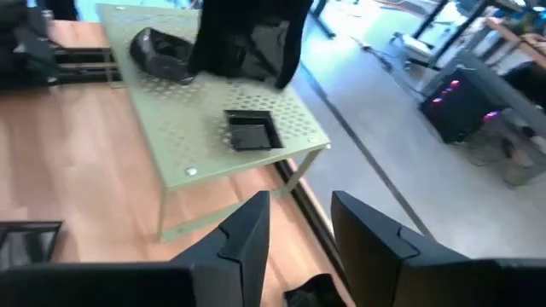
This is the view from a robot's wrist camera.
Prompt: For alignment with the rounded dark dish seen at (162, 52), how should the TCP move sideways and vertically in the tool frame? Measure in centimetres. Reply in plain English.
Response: 15.9 centimetres left and 5.5 centimetres up, roughly.

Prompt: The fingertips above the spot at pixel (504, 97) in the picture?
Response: No.

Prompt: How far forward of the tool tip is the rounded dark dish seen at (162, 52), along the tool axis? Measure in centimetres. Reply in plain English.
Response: Approx. 27.7 centimetres.

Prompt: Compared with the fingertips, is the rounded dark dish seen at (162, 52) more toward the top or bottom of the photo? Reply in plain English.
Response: The rounded dark dish seen at (162, 52) is nearer the top of the photo than the fingertips.

